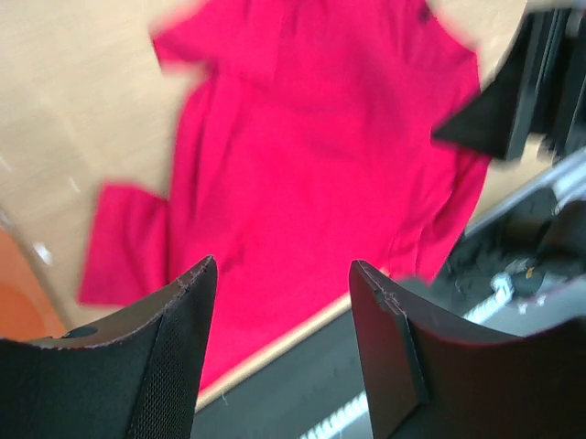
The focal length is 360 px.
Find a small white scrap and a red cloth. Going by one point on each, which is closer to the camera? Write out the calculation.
Small white scrap: at (39, 247), depth: about 33.7 cm
Red cloth: at (309, 169), depth: about 40.0 cm
Depths: 33.7 < 40.0
Answer: small white scrap
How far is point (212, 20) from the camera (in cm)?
36.2
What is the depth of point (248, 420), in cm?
40.5
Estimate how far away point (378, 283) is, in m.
0.11
